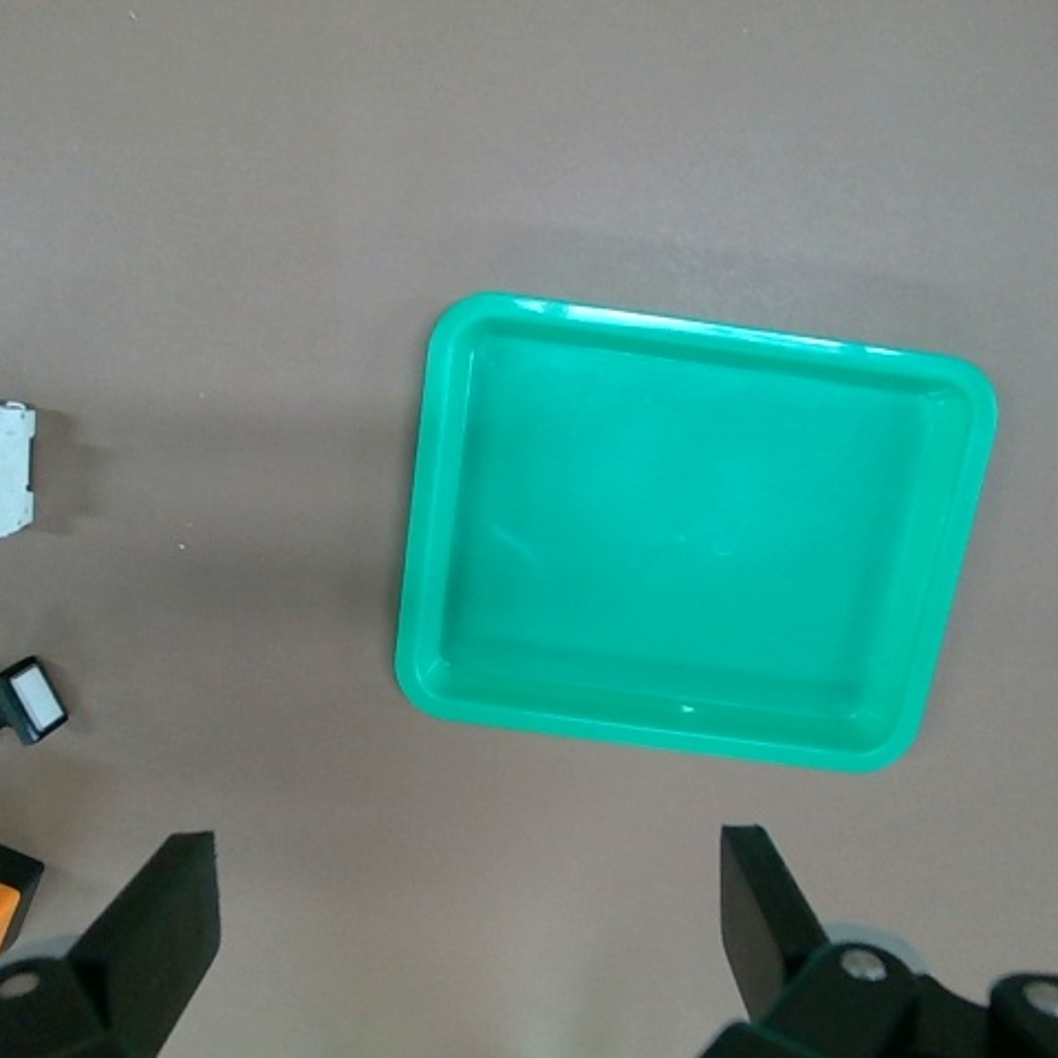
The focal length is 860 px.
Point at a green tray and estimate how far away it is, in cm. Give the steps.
Position in the image: (688, 530)
Opposite edges: (412, 497), (958, 574)
Span in the image = √((958 − 412)² + (574 − 497)²) = 551 px
Real span ≈ 33.1 cm
Distance = focal length × real span ÷ span in the image = 860 × 33.1 ÷ 551 = 51.7 cm
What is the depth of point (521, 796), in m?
0.580
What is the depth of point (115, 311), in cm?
51.3
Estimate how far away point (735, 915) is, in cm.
13.8
